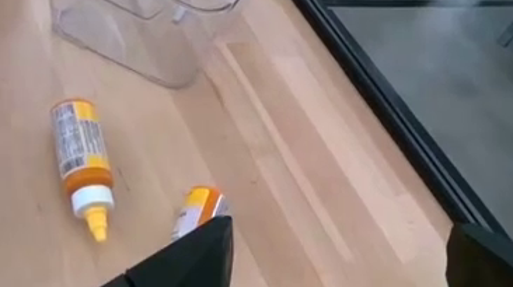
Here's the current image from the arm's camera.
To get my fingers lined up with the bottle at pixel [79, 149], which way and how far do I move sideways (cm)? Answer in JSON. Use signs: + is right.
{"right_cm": -17.6}

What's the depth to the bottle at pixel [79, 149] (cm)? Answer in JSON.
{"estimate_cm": 33.8}

